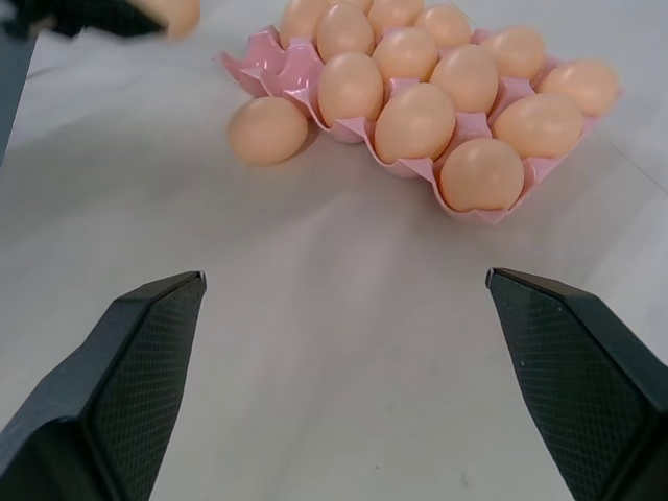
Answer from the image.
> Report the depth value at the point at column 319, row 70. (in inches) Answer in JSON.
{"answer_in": 10}
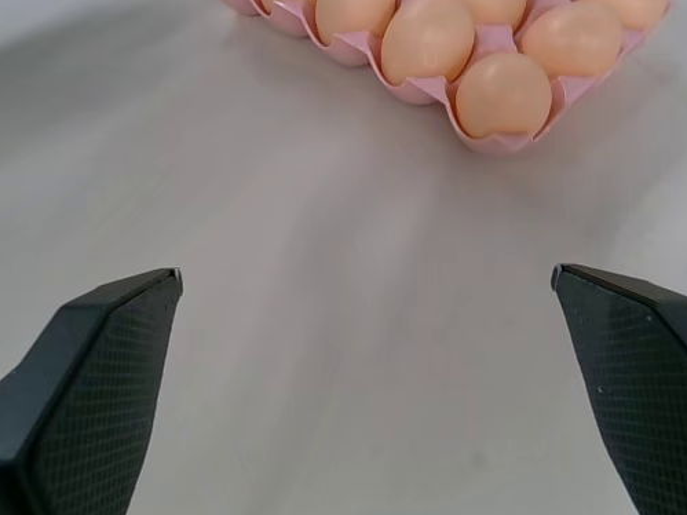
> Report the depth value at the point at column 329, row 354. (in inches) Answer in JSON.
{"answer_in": 8}
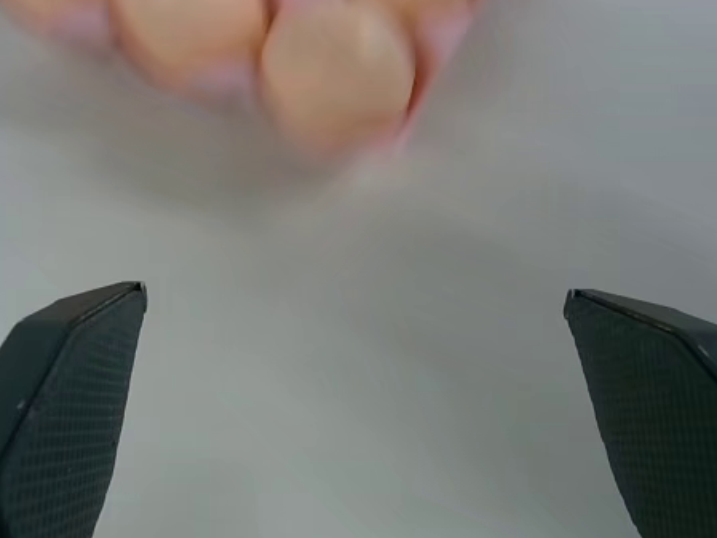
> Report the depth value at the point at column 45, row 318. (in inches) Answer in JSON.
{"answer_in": 3}
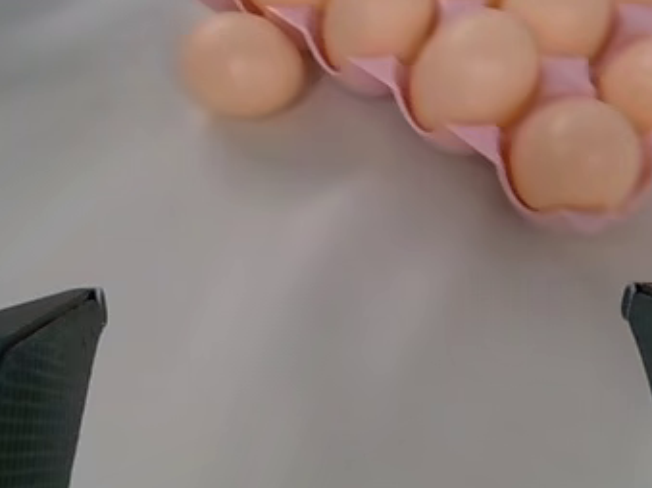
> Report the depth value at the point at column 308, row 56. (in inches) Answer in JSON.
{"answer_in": 12}
